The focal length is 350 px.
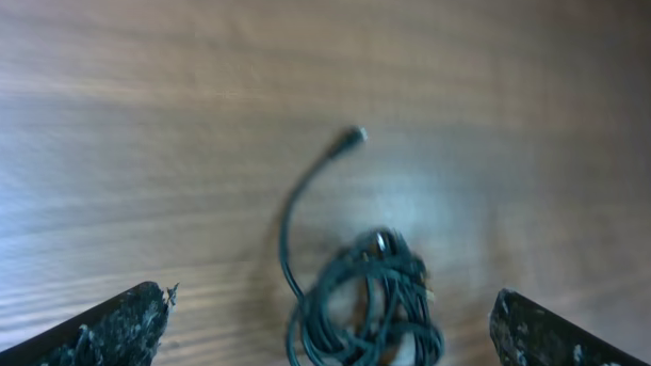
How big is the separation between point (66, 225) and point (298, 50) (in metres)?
0.224

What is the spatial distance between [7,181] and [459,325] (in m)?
0.395

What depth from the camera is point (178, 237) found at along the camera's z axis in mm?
250

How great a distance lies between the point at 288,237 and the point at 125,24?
20.1 cm

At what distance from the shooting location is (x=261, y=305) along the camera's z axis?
270mm

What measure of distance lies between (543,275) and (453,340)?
0.569ft

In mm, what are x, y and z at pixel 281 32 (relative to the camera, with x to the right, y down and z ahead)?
(-39, -135, 308)

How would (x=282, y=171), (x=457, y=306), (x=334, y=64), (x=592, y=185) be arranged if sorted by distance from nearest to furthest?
(x=282, y=171) → (x=334, y=64) → (x=457, y=306) → (x=592, y=185)

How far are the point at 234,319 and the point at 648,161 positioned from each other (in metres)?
0.757

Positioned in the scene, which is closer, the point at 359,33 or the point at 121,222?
the point at 121,222

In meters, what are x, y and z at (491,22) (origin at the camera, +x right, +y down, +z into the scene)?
(0.221, -0.212, 0.449)

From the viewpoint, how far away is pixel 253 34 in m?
0.296

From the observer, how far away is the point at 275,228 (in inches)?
11.15

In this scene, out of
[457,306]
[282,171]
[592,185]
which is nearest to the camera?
[282,171]

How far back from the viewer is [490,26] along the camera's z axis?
447mm

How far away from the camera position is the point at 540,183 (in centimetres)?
45.4

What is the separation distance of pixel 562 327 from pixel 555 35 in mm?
602

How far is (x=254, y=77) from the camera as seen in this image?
291 millimetres

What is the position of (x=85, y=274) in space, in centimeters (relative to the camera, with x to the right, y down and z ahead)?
(-15.4, 5.9, 22.3)

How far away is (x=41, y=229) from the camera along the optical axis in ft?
0.708

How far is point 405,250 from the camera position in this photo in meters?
0.318

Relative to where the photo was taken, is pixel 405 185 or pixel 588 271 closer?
pixel 405 185

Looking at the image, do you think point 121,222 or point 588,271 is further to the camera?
point 588,271
